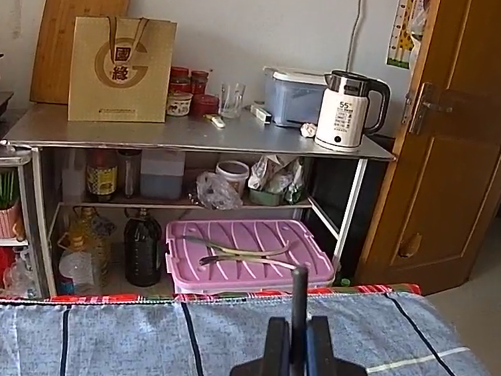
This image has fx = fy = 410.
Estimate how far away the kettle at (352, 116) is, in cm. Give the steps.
Actual span ≈ 23.4 cm
Endpoints: (347, 148), (359, 74)
Span in the image = √((359 − 347)² + (148 − 74)²) = 75 px
Distance from the camera = focal length × actual span ÷ span in the image = 410 × 23.4 ÷ 75 = 127.9 cm
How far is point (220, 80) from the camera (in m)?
1.440
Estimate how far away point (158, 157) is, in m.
1.369
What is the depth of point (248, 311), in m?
0.550
